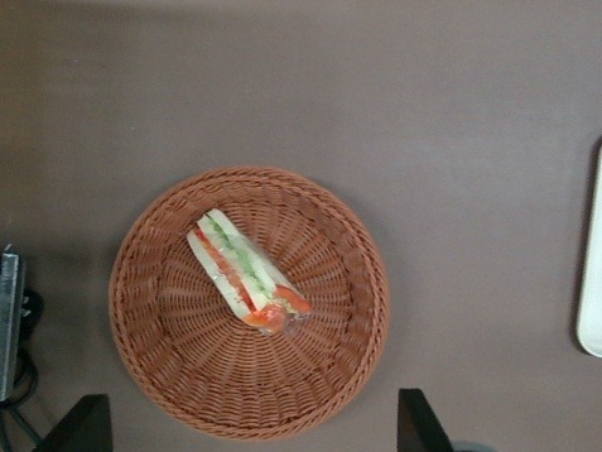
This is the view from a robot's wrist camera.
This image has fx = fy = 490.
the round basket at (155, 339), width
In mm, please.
292 mm.
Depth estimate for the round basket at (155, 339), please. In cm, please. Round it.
55 cm.
